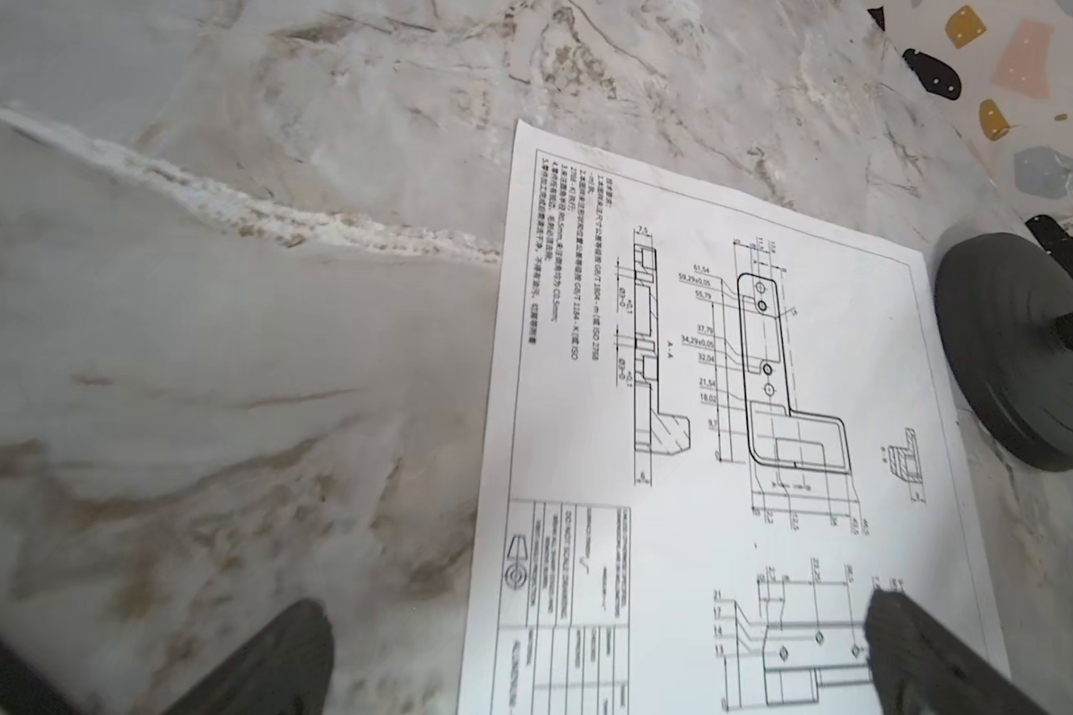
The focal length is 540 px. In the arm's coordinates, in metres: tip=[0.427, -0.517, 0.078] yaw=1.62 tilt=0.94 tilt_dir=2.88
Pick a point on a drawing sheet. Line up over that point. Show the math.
Drawing sheet: at (716, 401)
Spot straight below the gripper: (505, 616)
Error right in the picture ≈ 0.072 m
Error up in the picture ≈ 0.063 m
Picture right, in the arm's axes = (cos(yaw), sin(yaw)) = (cos(1.62), sin(1.62)) = (-0.049, 0.999)
Picture up, in the arm's axes = (-sin(yaw), cos(yaw)) = (-0.999, -0.049)
Move = error right × picture right + error up × picture up = 0.072 × (-0.049, 0.999) + 0.063 × (-0.999, -0.049) = (-0.066, 0.069) m
Goal = tip + move = (0.427, -0.517) + (-0.066, 0.069) = (0.361, -0.448) m
Distance to move = √((-0.066)² + 0.069²) = 0.095 m
Lined up to begin with (within 0.02 m)? 0.095 ≥ 0.02, so no
